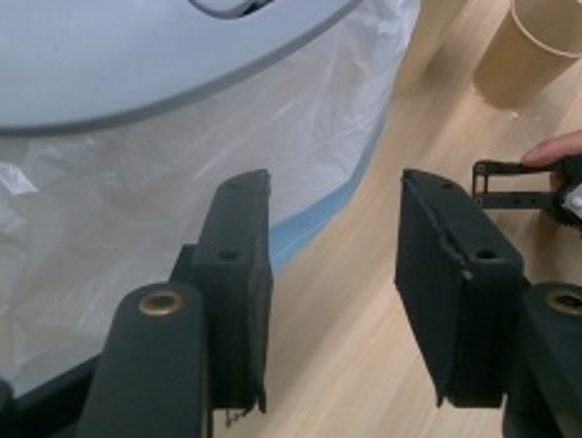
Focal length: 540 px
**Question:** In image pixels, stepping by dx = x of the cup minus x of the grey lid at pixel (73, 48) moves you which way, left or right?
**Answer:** right

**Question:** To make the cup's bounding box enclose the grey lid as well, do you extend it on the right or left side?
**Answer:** left

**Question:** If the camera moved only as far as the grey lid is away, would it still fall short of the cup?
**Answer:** yes

